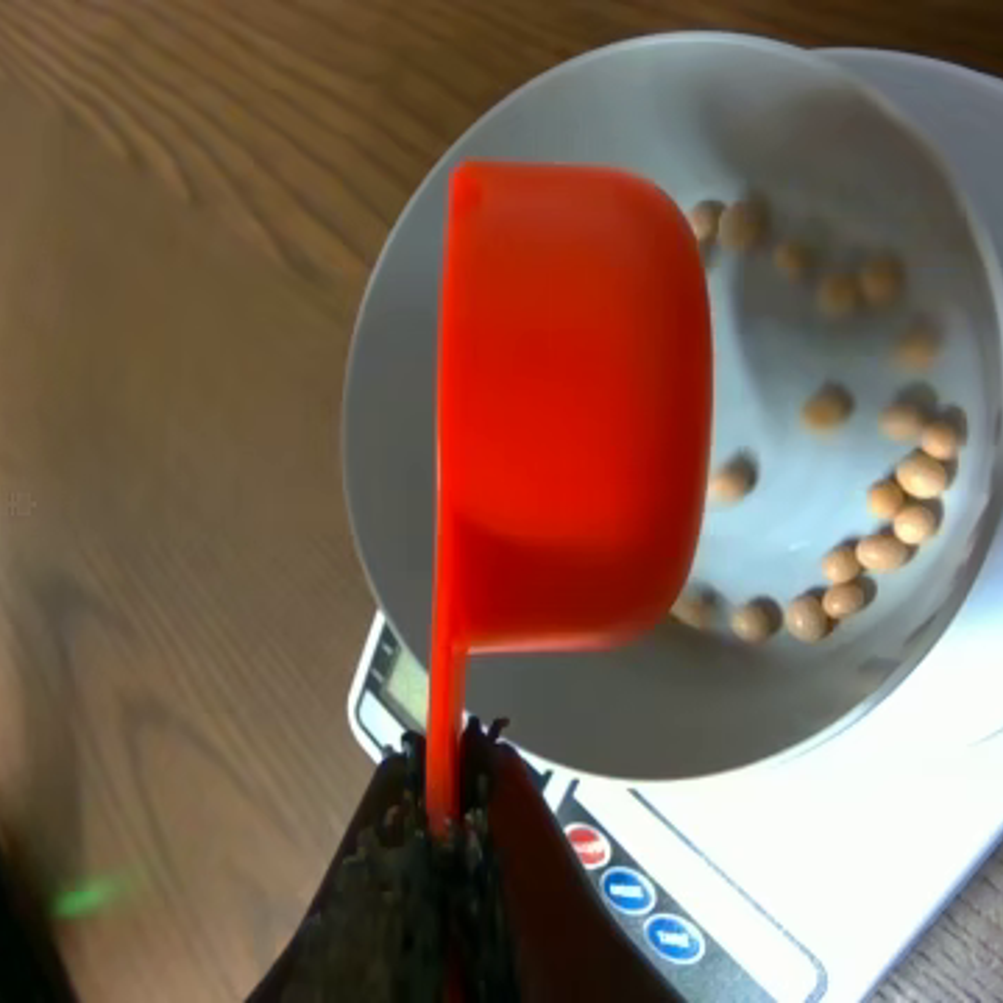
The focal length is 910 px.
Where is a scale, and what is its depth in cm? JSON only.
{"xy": [775, 867], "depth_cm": 18.8}
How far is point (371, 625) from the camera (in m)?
0.30
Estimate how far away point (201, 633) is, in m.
0.37
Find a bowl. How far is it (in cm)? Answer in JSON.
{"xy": [720, 112], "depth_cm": 14.6}
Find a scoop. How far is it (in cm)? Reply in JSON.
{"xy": [578, 305], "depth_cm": 9.3}
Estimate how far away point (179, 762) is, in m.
0.38
